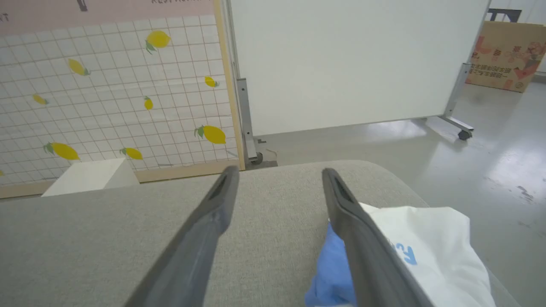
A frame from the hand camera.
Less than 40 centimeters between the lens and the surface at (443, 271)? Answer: yep
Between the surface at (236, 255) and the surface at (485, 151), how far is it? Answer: roughly 138 centimeters
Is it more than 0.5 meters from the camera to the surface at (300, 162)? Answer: yep
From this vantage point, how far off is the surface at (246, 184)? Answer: roughly 37 centimeters
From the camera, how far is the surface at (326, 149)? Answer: roughly 112 centimeters
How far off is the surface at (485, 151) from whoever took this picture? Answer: roughly 103 centimeters
